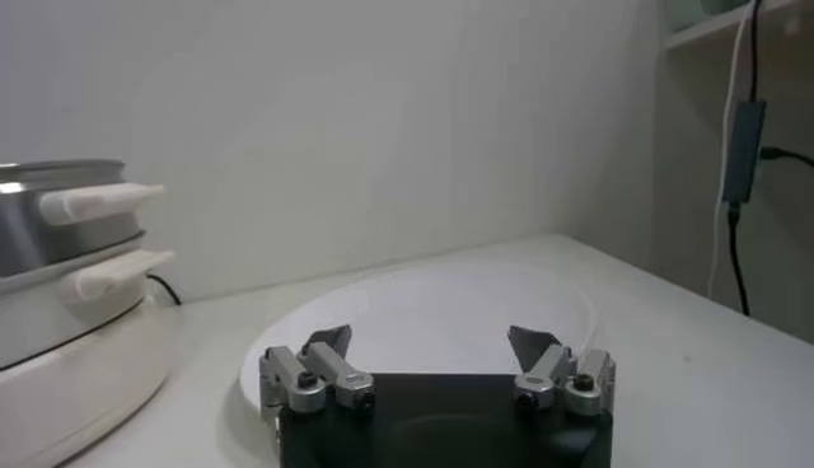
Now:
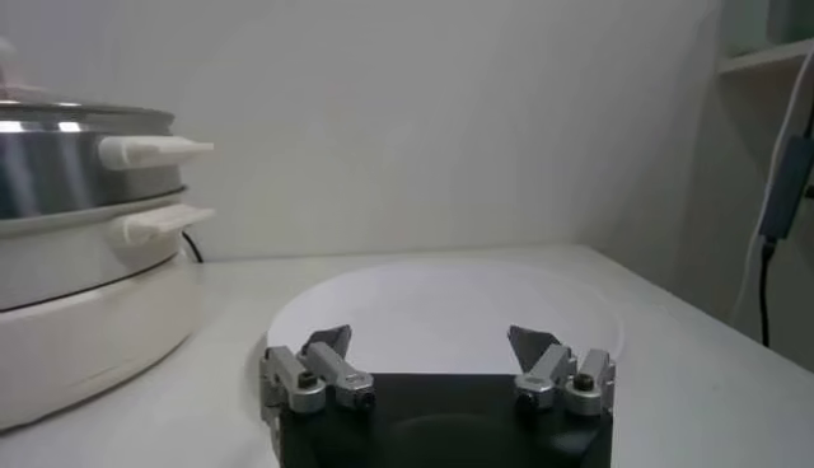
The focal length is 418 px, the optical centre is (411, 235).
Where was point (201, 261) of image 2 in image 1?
[179, 302]
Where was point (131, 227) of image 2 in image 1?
[84, 281]
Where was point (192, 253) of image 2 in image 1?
[167, 296]
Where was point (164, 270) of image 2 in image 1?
[129, 319]
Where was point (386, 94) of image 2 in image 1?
[342, 112]
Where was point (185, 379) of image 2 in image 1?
[162, 428]
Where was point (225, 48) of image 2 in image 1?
[175, 87]
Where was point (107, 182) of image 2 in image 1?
[55, 239]
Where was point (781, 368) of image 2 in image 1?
[751, 331]
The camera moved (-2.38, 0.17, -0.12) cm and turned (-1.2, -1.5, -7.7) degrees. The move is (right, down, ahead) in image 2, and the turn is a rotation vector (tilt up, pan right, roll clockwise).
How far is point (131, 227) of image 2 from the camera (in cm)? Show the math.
Match in image 1: (84, 281)
Lens distortion: small
Corrected for the turn = (84, 281) rotated by (1.2, 1.5, 7.7) degrees = (99, 229)
Shift in x = 99 − 131 = -32 px
Pixels from centre = 99 − 411 = -312 px
Depth = (focal length × move right − pixels from centre × move ahead) / shift = (418 × (-2.38) − (-312) × (-0.12)) / (-32) = (-994.84 − 37.44) / (-32) = -1032.28 / (-32) = 32.3 cm
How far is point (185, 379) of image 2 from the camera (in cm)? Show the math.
Match in image 1: (162, 428)
Lens distortion: small
Corrected for the turn = (162, 428) rotated by (1.2, 1.5, 7.7) degrees = (156, 381)
Shift in x = 156 − 185 = -29 px
Pixels from centre = 156 − 411 = -255 px
Depth = (focal length × move right − pixels from centre × move ahead) / shift = (418 × (-2.38) − (-255) × (-0.12)) / (-29) = (-994.84 − 30.6) / (-29) = -1025.44 / (-29) = 35.4 cm
